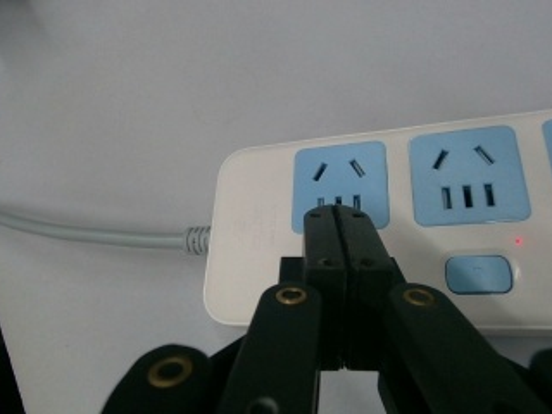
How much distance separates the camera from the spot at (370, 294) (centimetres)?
7.4 cm
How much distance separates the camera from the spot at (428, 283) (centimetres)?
11.2 cm
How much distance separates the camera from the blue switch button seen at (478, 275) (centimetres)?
10.8 cm
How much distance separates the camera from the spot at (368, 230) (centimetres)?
8.9 cm
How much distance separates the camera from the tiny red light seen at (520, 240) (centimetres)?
10.7 cm
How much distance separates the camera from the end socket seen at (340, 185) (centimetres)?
13.3 cm
